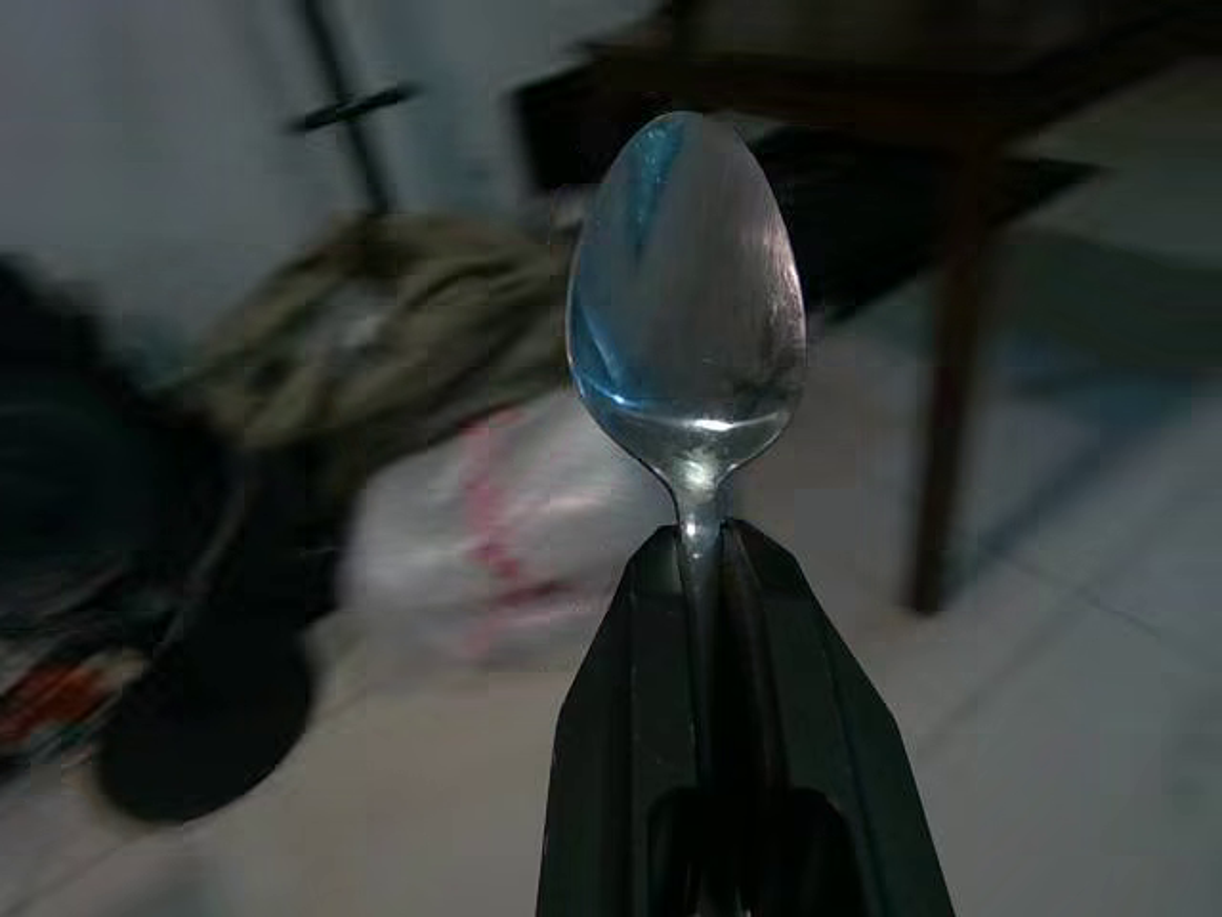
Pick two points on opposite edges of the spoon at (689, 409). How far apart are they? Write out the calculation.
Real size ~ 3.4 cm
Endpoints: (603, 428), (800, 385)
Size in pixels = sqrt((800 - 603)**2 + (428 - 385)**2) = 202 px
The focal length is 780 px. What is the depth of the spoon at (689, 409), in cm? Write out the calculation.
Distance = focal length * real size / size in pixels = 780 * 3.4 / 202 = 13.1 cm
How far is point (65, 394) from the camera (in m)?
0.875
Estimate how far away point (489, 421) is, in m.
1.077
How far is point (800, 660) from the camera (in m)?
0.075
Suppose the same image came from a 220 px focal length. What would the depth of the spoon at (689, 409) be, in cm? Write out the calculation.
Distance = focal length * real size / size in pixels = 220 * 3.4 / 202 = 3.7 cm
